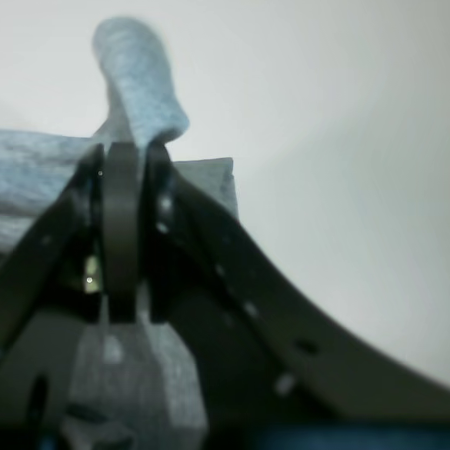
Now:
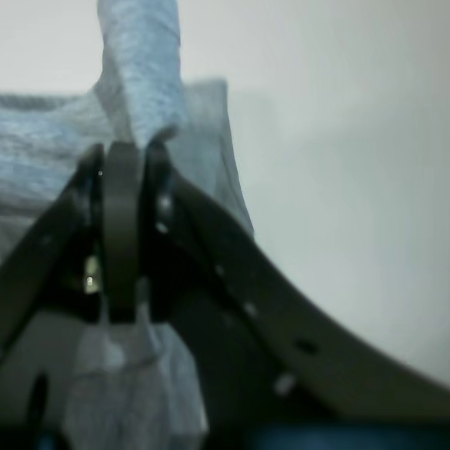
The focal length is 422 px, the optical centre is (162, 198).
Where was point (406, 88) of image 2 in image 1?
[423, 263]
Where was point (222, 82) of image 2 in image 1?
hidden
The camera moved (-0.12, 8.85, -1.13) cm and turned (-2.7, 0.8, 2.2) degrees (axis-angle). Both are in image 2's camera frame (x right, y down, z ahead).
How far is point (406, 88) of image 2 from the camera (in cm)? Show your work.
Match in image 1: (423, 263)
Lens distortion: small
Corrected for the turn = (423, 263) rotated by (2.7, -0.8, -2.2) degrees = (415, 233)
Parallax in y = 233 - 88 = 145 px
Pixels from centre = 233 - 198 = 35 px
Depth = (focal length * move down - pixels from centre * move ahead) / parallax = (422 * 8.85 - 35 * (-1.13)) / 145 = (3734.7 - (-39.55)) / 145 = 3774.25 / 145 = 26.0 cm
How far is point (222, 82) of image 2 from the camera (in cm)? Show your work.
Match in image 1: hidden, so can't triangulate
Depth by eye ≈ 24.4 cm
